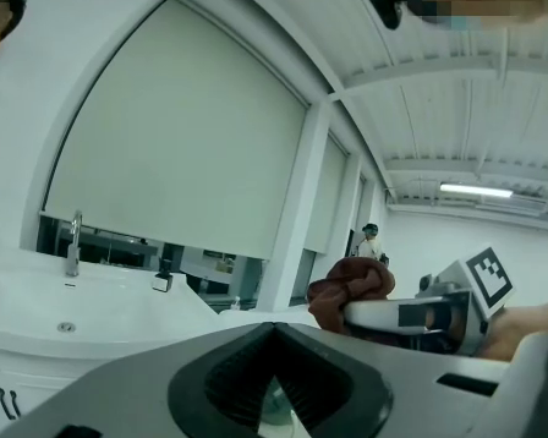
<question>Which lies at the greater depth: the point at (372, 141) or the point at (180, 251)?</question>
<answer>The point at (372, 141) is the farther one.</answer>
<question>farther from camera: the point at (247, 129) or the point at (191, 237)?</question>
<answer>I think the point at (247, 129).</answer>
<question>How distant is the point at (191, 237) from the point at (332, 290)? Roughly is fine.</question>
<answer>Around 3 ft, point to point.</answer>
